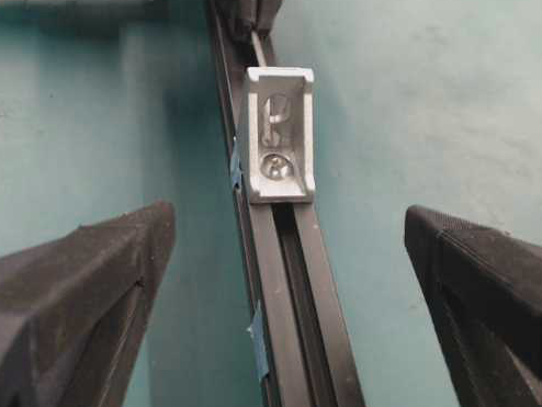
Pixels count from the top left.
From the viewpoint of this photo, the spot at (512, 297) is 10.1 cm away.
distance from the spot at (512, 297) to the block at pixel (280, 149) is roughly 11.5 cm
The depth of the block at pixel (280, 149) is 20.8 cm.
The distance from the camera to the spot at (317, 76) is 30.3 cm.
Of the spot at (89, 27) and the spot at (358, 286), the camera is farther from the spot at (89, 27).
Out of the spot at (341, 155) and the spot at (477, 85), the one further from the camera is the spot at (477, 85).
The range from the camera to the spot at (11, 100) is 26.4 cm.
